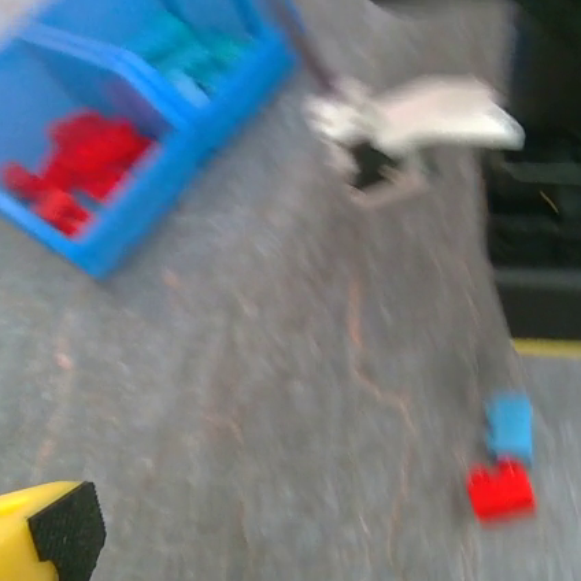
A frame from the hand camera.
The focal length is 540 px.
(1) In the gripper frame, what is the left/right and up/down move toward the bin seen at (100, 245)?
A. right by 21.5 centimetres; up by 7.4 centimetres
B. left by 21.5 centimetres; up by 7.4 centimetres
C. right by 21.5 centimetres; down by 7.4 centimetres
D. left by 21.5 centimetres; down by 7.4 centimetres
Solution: D. left by 21.5 centimetres; down by 7.4 centimetres
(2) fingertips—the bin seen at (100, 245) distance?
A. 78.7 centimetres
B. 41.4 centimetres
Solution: B. 41.4 centimetres
